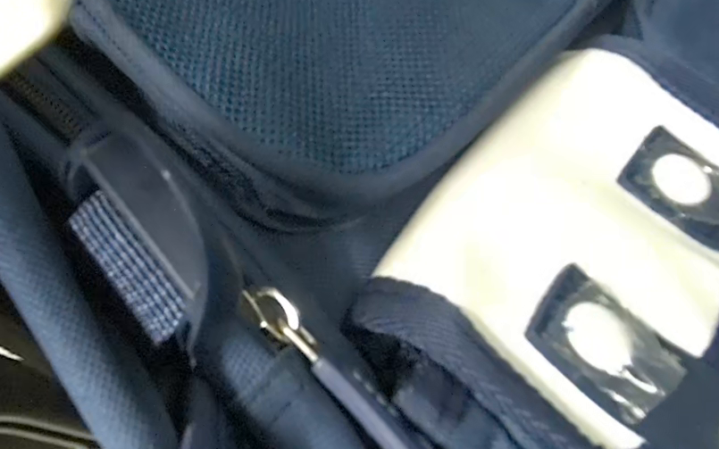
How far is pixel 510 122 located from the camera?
15.8 centimetres

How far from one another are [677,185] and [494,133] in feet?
0.147

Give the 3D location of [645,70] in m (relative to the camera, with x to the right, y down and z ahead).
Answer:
(0.073, -0.038, 0.184)

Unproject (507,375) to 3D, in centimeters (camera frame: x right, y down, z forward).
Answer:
(2.5, 2.6, 11.9)

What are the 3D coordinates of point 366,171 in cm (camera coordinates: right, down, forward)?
(0.0, -1.0, 13.1)

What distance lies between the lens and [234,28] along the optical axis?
0.433 feet

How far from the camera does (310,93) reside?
0.133 metres

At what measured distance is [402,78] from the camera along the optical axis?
147 mm

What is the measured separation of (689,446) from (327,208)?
3.00 inches

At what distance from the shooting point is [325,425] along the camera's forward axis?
0.103 metres

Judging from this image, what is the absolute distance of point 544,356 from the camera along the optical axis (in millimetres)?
124

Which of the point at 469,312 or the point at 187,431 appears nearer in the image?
the point at 187,431

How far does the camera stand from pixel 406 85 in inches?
5.77

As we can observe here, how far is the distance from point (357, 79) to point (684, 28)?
11.8 centimetres

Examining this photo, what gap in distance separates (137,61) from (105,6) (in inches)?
0.54

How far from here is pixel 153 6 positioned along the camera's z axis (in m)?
0.124

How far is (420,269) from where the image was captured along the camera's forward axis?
0.126 meters

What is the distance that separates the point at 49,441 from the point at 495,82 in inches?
5.11
